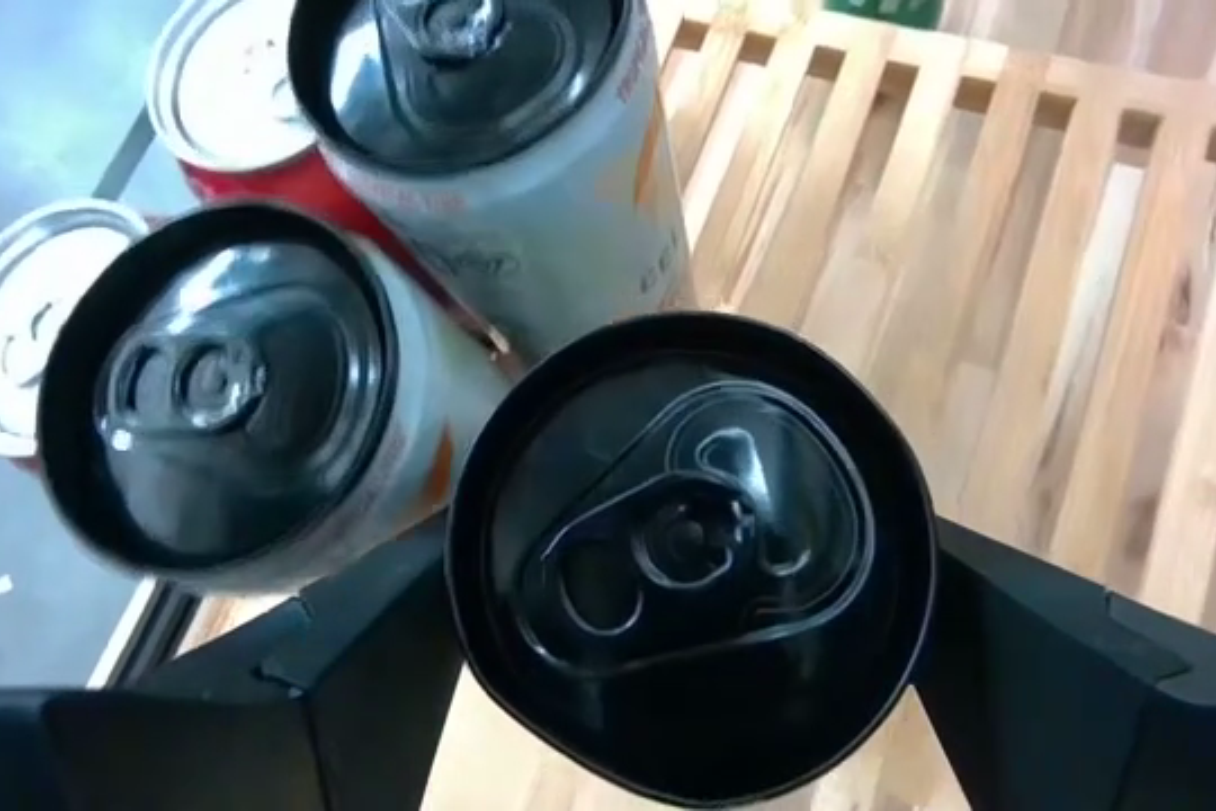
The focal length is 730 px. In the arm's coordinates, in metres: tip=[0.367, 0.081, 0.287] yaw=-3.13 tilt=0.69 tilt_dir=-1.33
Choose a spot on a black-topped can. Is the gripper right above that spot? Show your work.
Black-topped can: at (692, 553)
Where the gripper would land: (684, 538)
Offset right in the picture: about 0.003 m
Offset up in the picture: about -0.006 m
Picture right, in the arm's axes = (cos(yaw), sin(yaw)) = (cos(-3.13), sin(-3.13)) = (-1.000, -0.012)
Picture up, in the arm's axes = (-sin(yaw), cos(yaw)) = (0.012, -1.000)
Move = offset right * picture right + offset up * picture up = 0.003 * (-1.000, -0.012) + (-0.006) * (0.012, -1.000) = (-0.003, 0.006) m
New position = tip + move = (0.367, 0.081) + (-0.003, 0.006) = (0.364, 0.087) m
Distance to move = sqrt((-0.003)^2 + 0.006^2) = 0.007 m
Lined up (within 0.02 m)? 0.007 < 0.02, so yes
